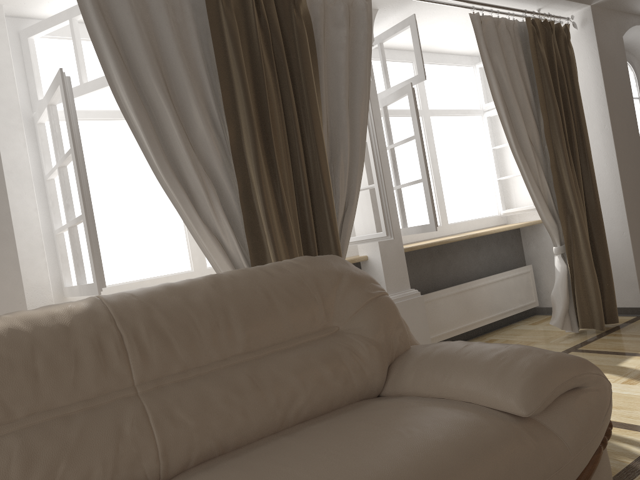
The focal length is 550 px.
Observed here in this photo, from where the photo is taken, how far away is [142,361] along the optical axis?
54.2 inches

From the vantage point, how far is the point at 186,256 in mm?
3194

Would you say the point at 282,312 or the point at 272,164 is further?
the point at 272,164

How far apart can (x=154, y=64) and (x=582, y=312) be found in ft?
10.2

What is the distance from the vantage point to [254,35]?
247 cm

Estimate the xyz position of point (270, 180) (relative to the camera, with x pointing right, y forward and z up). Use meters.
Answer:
(-0.22, 2.44, 0.26)

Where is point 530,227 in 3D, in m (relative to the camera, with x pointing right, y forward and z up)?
(1.79, 4.69, 0.10)

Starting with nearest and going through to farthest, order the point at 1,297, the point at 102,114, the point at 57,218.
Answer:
the point at 1,297 → the point at 57,218 → the point at 102,114

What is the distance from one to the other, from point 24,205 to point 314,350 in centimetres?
176

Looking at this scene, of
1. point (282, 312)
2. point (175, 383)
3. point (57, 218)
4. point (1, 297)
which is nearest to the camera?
point (175, 383)

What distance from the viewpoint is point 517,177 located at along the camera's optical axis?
15.5ft

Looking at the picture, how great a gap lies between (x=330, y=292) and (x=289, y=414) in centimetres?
42

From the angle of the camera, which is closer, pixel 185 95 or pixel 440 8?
pixel 185 95

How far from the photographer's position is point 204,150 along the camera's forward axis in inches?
93.8

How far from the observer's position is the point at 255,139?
235 centimetres

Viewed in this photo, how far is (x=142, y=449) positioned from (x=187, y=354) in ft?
0.86

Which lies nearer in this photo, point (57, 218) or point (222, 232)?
point (222, 232)

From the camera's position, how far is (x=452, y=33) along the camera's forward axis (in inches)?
163

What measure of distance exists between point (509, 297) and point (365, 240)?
175 centimetres

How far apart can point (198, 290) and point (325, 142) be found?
1.34 metres

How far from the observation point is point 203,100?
2.38 m

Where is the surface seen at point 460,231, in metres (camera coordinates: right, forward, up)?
(1.15, 4.50, 0.07)

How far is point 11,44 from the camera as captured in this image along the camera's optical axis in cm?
274
